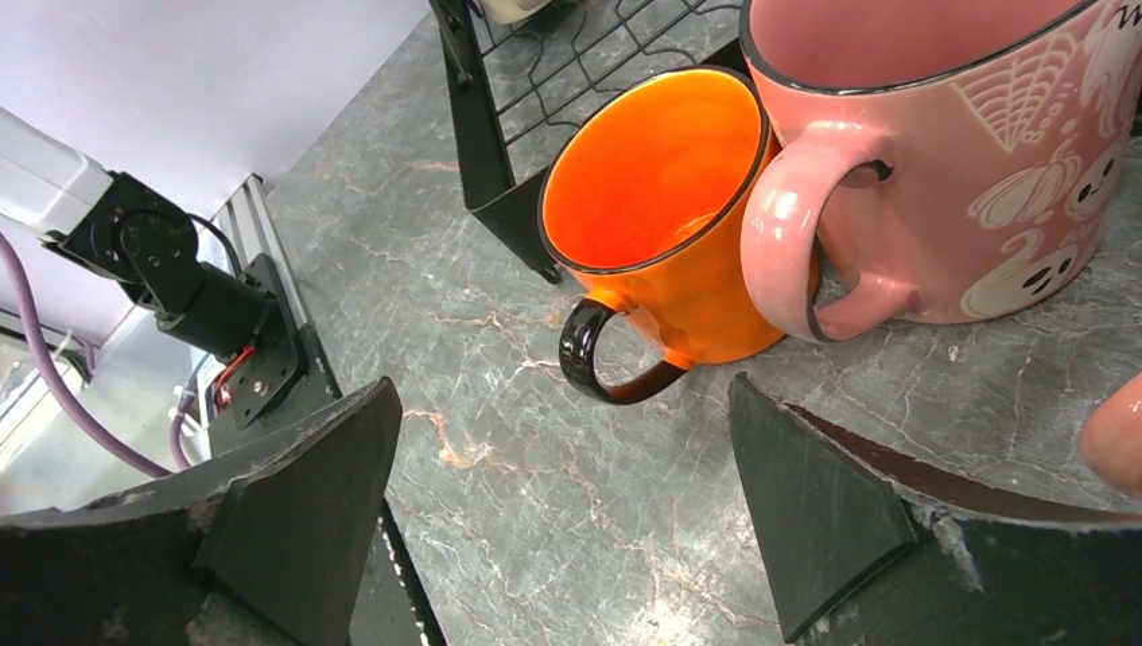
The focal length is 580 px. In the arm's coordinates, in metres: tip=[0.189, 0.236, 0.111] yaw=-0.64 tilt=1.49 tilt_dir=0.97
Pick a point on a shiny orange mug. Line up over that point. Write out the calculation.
Shiny orange mug: pixel (660, 229)
Where the gripper would land: (704, 498)
Offset right in the picture ≈ 0.005 m (measured in the arm's xy plane; from this camera angle, the point appears left of the landing spot)
Offset up in the picture ≈ 0.114 m
Picture right, in the arm's axes = (cos(yaw), sin(yaw)) = (cos(-0.64), sin(-0.64)) = (0.802, -0.597)
Picture up, in the arm's axes = (-sin(yaw), cos(yaw)) = (0.597, 0.802)
Move = offset right · picture right + offset up · picture up = 0.005 · (0.802, -0.597) + 0.114 · (0.597, 0.802) = (0.072, 0.088) m
Target = tip + move = (0.189, 0.236) + (0.072, 0.088) = (0.261, 0.324) m
Distance to move = √(0.072² + 0.088²) = 0.114 m
Lined up before the move (within 0.02 m)? 0.114 ≥ 0.02, so no
